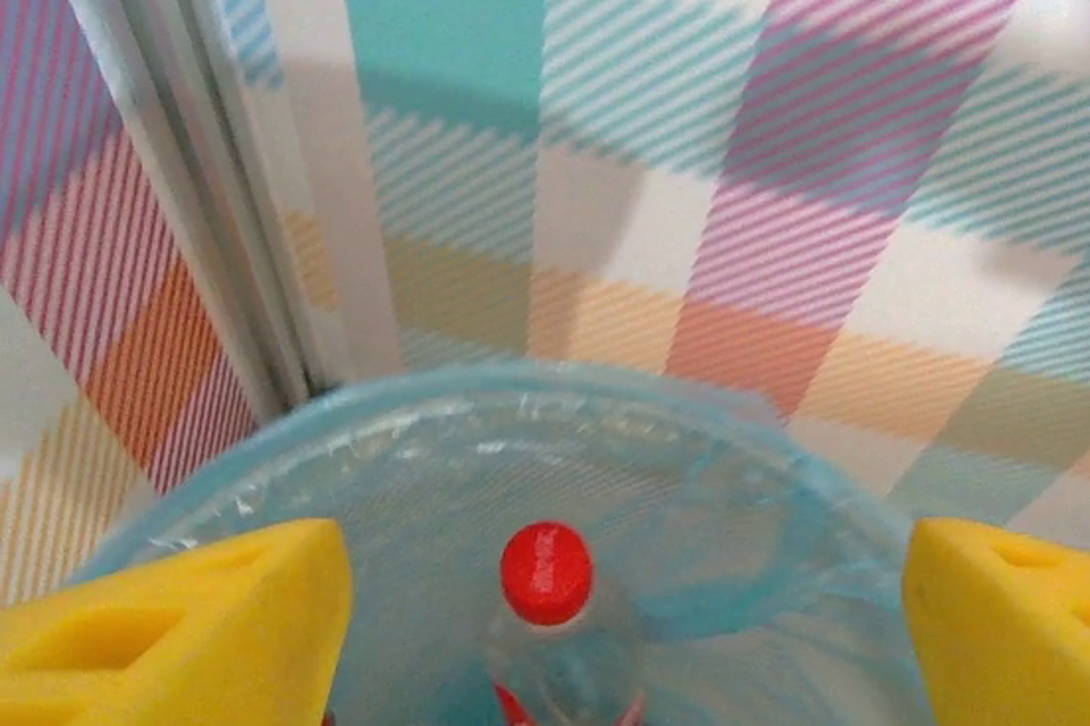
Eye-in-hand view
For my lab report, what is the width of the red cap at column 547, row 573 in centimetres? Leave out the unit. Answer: 2.9
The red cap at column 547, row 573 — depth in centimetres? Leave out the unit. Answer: 24.5
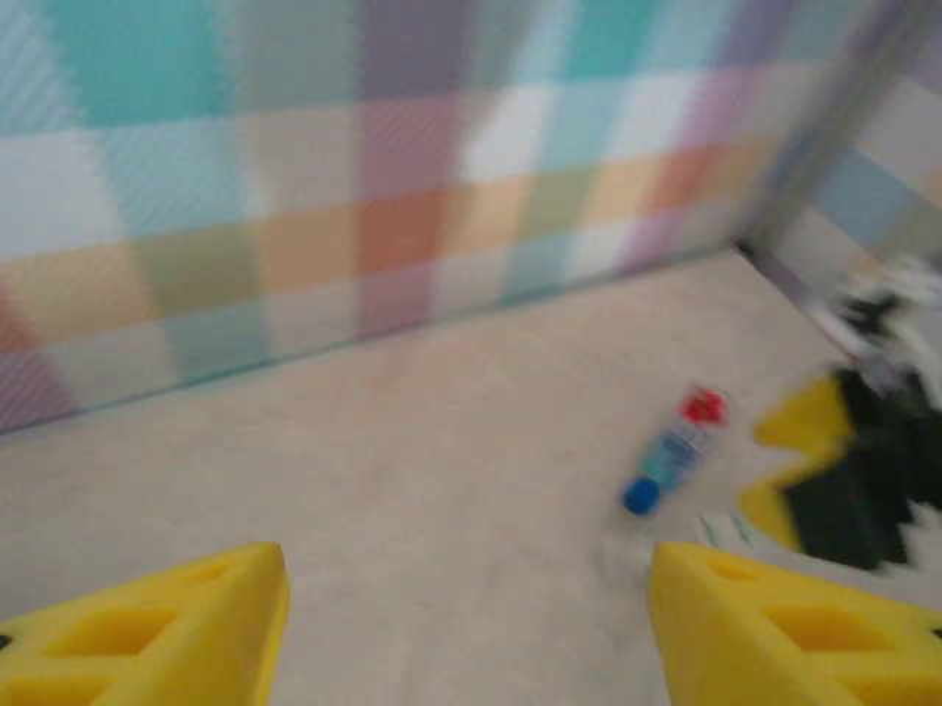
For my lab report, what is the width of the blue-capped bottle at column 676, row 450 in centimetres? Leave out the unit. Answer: 4.4
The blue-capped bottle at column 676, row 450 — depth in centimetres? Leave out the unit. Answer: 52.5
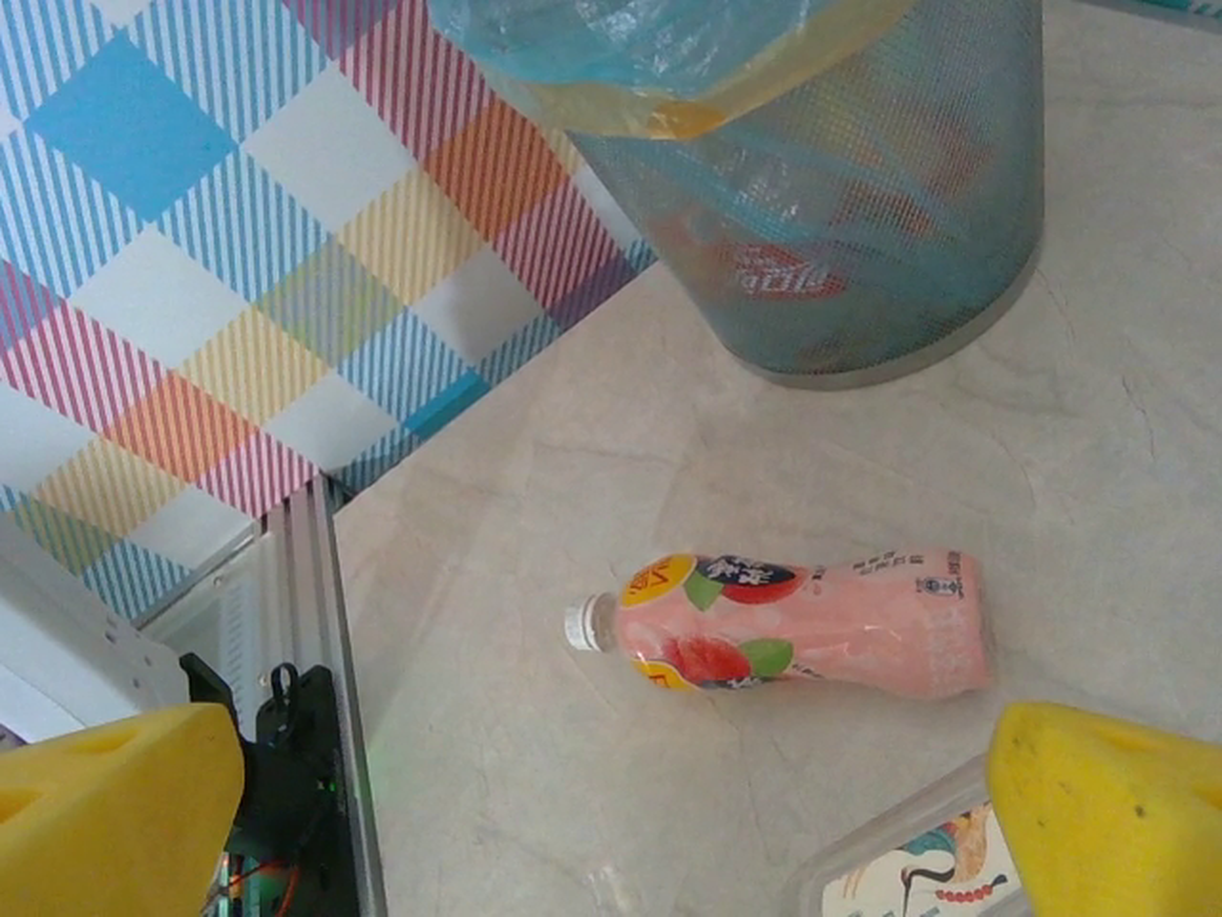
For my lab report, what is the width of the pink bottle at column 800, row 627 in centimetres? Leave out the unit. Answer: 5.4
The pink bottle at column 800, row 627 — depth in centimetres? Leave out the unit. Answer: 33.2
